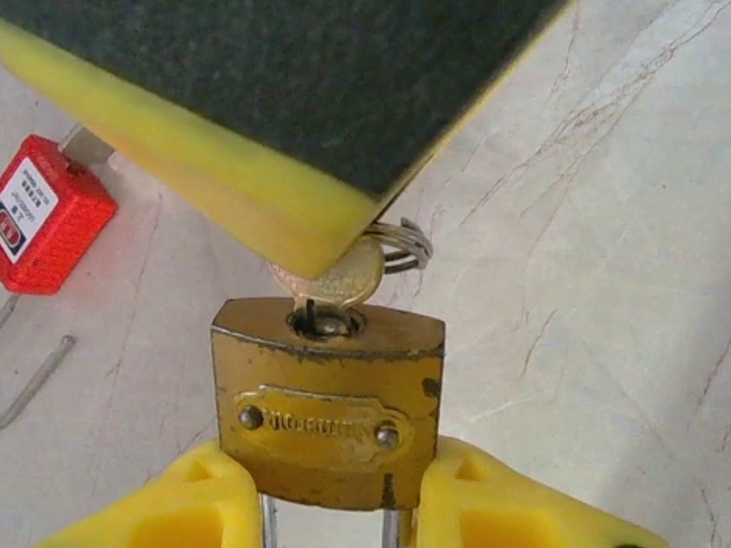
Q: If a grayscale depth render shows close things white and distant things black, which would be whiter, the red padlock @ 47,209 or the rectangular brass padlock @ 329,420? Answer in JSON.
A: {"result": "the rectangular brass padlock"}
Q: With fake shallow focus locked on the nearest part of the scene, which of the rectangular brass padlock @ 329,420 or the red padlock @ 47,209 would look softer? Answer in JSON.
A: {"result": "the red padlock"}
Q: If sunlight bounced off a mirror at the red padlock @ 47,209 and landed on the rectangular brass padlock @ 329,420, which way in the frame would the reflected light travel, left or right? Answer in JSON.
A: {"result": "right"}
Q: If you number the objects in this photo along a horizontal line so that the red padlock @ 47,209 gets a larger number than the rectangular brass padlock @ 329,420, do you start counting from the right or left? Answer in JSON.
A: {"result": "right"}
